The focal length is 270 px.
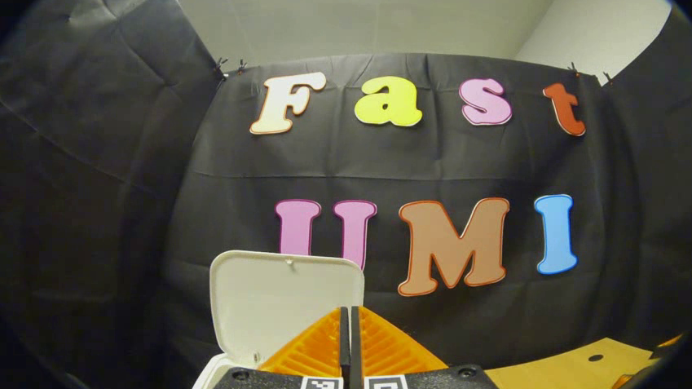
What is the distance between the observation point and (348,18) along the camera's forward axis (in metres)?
1.556

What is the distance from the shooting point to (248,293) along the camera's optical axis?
286 mm

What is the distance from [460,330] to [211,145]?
1144 mm

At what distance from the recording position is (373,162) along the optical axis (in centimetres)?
78.4

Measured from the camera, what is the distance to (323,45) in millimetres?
1900

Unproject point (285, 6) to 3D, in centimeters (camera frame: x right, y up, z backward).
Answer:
(-46.8, 158.3, -139.7)

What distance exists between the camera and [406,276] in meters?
0.689

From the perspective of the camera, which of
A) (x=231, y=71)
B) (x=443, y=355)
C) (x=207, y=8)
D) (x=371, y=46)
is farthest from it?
(x=371, y=46)

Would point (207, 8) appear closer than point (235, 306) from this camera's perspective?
No

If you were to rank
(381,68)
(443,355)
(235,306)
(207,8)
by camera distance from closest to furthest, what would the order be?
1. (235,306)
2. (443,355)
3. (381,68)
4. (207,8)

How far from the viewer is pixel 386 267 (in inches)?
27.66

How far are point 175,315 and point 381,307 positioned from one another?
0.723 m

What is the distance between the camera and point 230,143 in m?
0.893

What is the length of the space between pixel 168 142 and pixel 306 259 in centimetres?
77.2

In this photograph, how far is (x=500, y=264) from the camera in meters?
0.643

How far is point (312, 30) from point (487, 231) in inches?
81.33

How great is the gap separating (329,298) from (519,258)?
0.645m

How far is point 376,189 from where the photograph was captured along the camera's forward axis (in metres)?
0.755

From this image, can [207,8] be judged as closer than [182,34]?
No

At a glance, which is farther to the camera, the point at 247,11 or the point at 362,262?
the point at 247,11

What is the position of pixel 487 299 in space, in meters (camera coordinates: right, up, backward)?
(0.417, -0.364, -0.630)

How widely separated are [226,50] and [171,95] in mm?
1682

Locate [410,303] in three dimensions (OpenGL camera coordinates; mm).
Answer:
(184, -362, -671)
